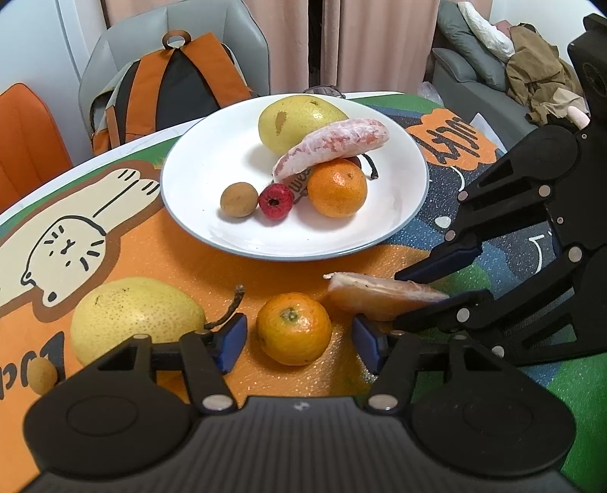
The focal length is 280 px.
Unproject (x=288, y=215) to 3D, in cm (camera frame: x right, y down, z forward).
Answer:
(-0.9, -2.8, 21.1)

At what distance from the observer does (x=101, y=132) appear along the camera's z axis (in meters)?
0.446

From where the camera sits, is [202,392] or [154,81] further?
[154,81]

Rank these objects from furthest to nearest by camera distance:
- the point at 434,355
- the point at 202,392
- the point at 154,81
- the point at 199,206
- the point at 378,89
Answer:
the point at 378,89 > the point at 154,81 > the point at 199,206 > the point at 434,355 > the point at 202,392

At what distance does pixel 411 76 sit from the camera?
1530mm

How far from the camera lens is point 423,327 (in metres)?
0.145

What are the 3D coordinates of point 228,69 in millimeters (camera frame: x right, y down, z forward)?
(-144, -366, 464)

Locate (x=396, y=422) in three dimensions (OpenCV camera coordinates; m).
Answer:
(0.020, 0.035, 0.049)

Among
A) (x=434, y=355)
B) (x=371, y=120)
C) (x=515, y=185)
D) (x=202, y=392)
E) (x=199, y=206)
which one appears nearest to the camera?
(x=202, y=392)

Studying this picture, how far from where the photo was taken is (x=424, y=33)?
4.147 feet

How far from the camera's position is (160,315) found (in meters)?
0.120

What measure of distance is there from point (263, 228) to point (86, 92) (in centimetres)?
64.5

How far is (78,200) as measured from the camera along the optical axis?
24.2 cm

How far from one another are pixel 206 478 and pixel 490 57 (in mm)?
2118

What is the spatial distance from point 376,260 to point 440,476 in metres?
0.168

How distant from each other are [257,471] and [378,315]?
127 mm

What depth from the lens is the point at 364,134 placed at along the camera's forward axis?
0.172 m

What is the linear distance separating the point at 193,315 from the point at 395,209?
0.146 metres

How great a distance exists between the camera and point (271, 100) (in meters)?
0.261

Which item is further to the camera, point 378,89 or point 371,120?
point 378,89

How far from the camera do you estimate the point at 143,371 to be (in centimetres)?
6.9

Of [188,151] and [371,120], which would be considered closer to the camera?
[371,120]

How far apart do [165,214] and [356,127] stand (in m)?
0.169
